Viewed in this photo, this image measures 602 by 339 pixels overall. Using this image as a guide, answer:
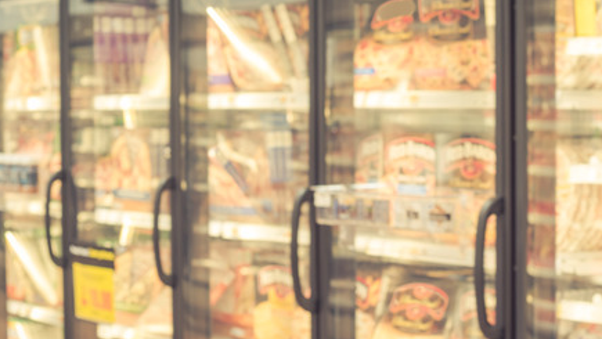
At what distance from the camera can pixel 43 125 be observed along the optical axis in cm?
428

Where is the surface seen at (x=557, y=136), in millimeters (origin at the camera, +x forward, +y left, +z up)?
(2458, -650, 85)

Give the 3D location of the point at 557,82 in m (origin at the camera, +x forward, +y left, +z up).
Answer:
(2.44, -0.64, 0.22)

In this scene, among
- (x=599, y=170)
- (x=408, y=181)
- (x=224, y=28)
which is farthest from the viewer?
(x=224, y=28)

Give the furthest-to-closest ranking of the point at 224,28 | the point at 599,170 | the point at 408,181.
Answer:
1. the point at 224,28
2. the point at 408,181
3. the point at 599,170

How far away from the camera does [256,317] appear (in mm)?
3271

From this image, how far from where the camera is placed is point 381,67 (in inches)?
112

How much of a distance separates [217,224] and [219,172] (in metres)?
0.20

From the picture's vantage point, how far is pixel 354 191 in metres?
2.74

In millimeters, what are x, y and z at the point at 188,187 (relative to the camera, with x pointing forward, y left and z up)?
(3311, 373, -61)

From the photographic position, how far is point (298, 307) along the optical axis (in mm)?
3159

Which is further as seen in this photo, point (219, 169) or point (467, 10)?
point (219, 169)

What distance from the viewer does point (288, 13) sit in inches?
125

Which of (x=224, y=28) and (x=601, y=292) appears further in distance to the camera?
(x=224, y=28)

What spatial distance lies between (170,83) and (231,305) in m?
0.78

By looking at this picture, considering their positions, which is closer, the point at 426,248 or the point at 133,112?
the point at 426,248

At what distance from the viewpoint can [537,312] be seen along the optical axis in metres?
2.41

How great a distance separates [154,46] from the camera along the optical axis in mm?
3600

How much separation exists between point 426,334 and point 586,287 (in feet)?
1.71

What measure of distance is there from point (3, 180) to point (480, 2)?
90.6 inches

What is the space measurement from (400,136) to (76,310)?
159cm

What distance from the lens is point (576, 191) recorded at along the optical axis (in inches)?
98.9

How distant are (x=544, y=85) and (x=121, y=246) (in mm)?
1884
